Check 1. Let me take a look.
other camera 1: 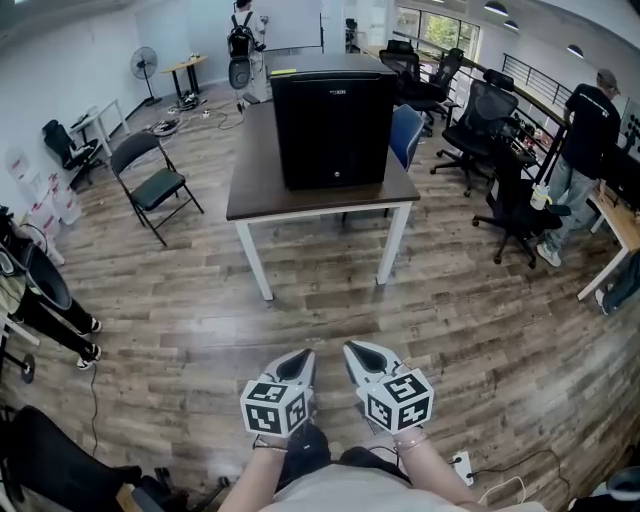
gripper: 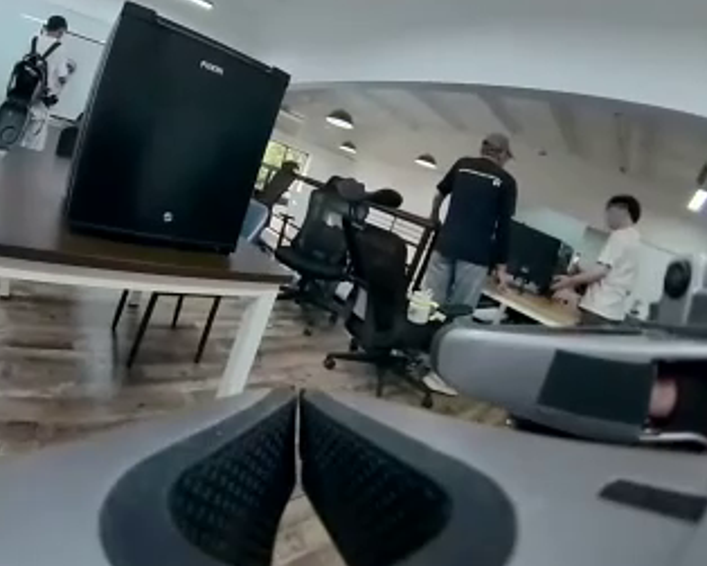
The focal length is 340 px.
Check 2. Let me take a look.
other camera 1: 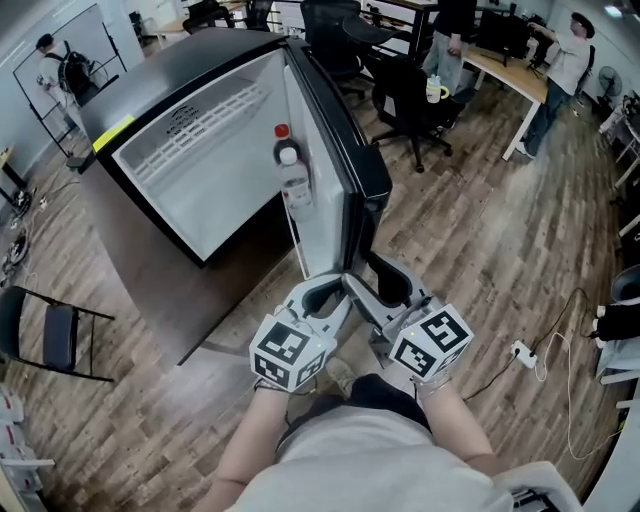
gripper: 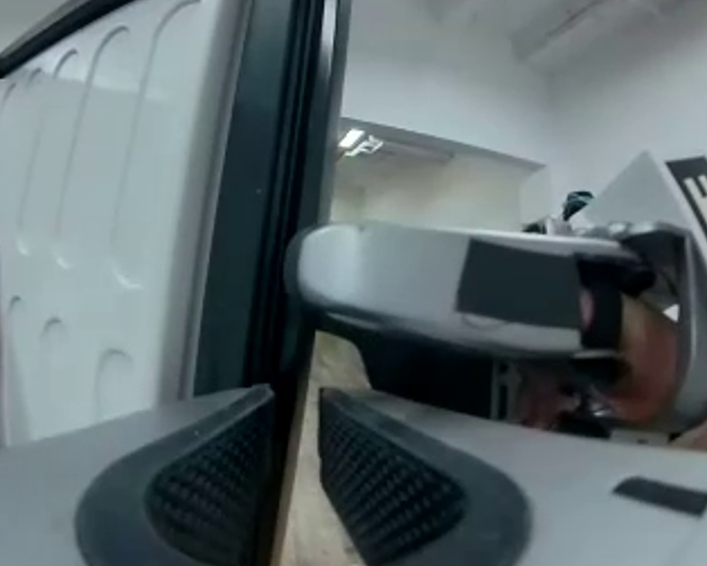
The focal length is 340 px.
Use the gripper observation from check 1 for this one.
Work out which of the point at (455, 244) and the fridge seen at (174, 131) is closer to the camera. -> the fridge seen at (174, 131)
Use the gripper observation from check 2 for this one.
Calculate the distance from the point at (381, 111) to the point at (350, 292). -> roughly 2.85 m
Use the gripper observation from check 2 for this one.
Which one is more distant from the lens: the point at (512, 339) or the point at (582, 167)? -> the point at (582, 167)
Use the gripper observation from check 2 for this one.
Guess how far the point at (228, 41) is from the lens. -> roughly 0.11 m
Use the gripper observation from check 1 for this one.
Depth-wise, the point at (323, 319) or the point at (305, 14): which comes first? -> the point at (323, 319)
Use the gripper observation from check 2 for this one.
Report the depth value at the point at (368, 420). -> roughly 0.10 m
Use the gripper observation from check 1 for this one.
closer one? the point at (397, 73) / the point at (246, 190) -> the point at (246, 190)
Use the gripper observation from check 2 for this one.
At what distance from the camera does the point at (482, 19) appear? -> roughly 2.55 m
